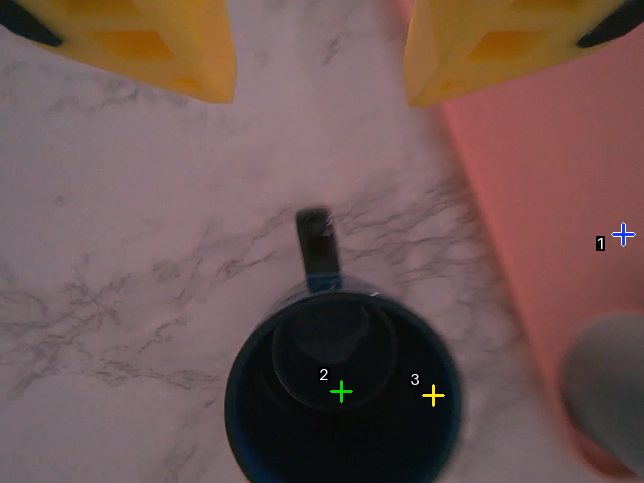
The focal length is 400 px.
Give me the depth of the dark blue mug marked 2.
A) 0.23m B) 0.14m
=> A) 0.23m
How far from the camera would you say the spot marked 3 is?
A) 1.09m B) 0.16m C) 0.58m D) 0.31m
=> B) 0.16m
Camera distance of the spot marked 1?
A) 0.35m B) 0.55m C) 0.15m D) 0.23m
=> D) 0.23m
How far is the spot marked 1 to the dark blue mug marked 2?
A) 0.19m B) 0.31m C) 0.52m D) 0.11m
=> A) 0.19m
